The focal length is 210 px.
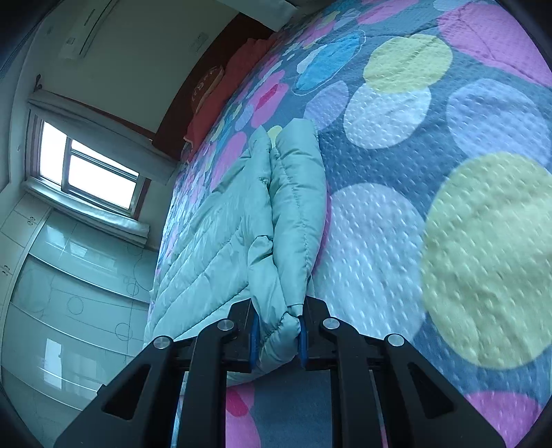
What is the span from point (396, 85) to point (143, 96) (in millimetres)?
1995

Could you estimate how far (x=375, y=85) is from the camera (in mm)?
150

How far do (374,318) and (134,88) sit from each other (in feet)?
6.933

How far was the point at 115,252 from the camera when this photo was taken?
1.971 meters

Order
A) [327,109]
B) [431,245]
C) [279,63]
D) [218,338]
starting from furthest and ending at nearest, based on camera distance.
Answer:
1. [279,63]
2. [327,109]
3. [431,245]
4. [218,338]

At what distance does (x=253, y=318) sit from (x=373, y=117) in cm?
17.1

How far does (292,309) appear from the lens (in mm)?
90

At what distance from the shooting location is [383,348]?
62mm

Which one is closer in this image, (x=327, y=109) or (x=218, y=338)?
(x=218, y=338)

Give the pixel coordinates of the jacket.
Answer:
[221, 221]

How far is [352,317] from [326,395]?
0.178ft

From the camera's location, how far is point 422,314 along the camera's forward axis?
0.082m

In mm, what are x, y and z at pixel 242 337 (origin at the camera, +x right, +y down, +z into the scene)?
(-14, 39, 71)

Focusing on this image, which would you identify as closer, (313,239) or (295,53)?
(313,239)

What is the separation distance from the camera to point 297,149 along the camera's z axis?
0.167m

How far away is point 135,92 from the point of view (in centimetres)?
120.7

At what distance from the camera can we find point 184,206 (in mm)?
739

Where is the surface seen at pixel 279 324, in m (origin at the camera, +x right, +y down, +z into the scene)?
(0.000, 0.041, 0.088)
